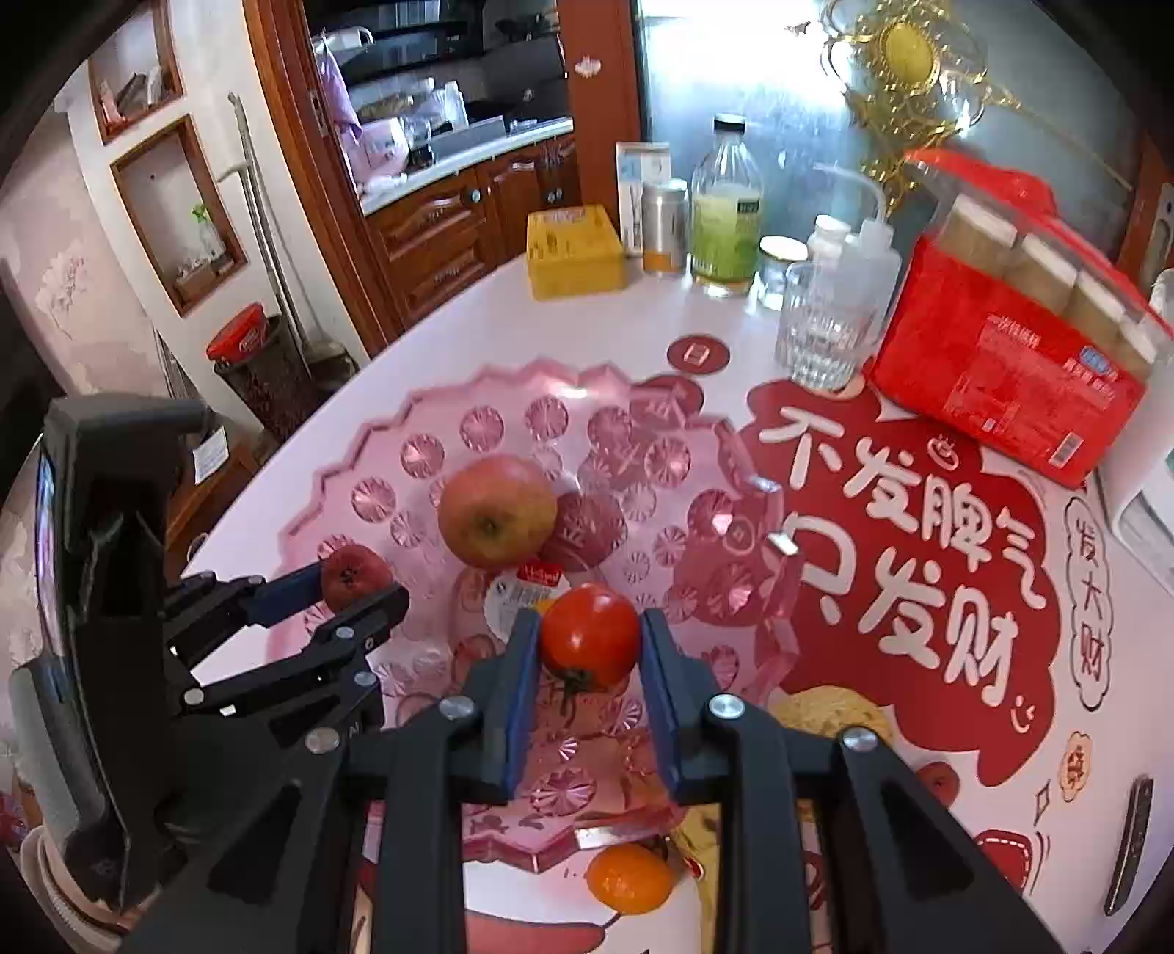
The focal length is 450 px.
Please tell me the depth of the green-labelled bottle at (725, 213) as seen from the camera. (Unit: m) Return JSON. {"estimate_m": 0.35}
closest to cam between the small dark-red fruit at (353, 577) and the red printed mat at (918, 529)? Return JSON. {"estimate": "small dark-red fruit"}
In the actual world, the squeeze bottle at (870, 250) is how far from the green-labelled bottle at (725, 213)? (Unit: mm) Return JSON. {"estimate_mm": 142}
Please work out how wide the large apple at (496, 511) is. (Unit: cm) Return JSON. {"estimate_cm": 7}
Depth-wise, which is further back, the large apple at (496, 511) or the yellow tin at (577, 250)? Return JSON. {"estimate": "yellow tin"}
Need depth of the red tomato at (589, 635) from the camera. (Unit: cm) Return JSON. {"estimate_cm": 10}
